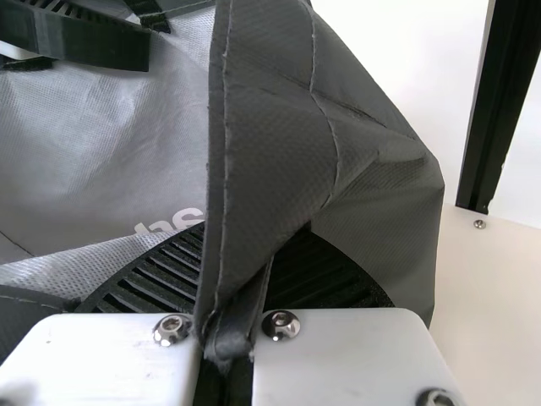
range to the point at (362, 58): 15 in
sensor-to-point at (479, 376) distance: 13 in
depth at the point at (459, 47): 12 in
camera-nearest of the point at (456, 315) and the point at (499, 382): the point at (499, 382)
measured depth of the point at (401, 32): 13 in
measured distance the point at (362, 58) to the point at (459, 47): 4 in
